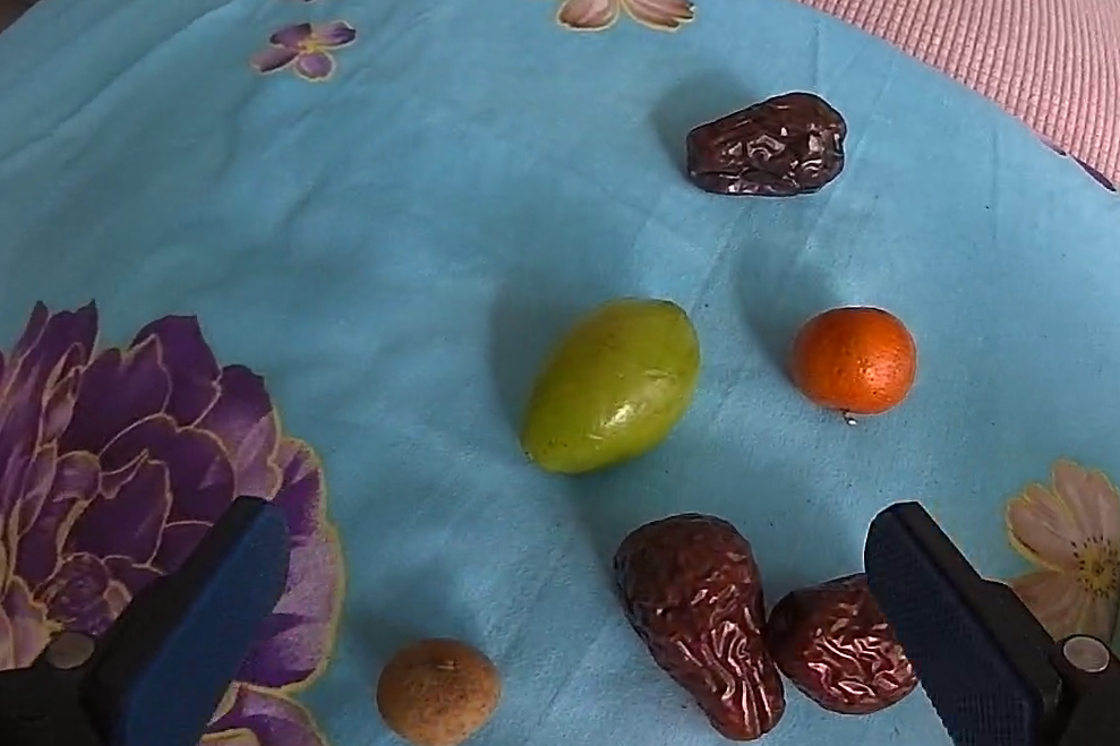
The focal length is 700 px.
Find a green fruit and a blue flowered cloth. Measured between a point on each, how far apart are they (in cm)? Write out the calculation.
Green fruit: pixel (618, 382), depth ≈ 16.1 cm
Blue flowered cloth: pixel (273, 208), depth ≈ 21.4 cm
Gap across the image ≈ 12.0 cm
Depth gap = 21.4 - 16.1 = 5.3 cm
Total distance = √(gap across the image² + depth gap²) = √(12.0² + 5.3²) = 13.1 cm
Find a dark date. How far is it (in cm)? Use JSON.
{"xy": [687, 581], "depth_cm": 13.2}
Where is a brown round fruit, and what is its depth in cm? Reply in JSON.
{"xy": [436, 688], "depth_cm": 12.3}
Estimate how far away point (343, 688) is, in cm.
13.6
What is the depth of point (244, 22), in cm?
26.7
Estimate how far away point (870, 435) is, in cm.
18.9
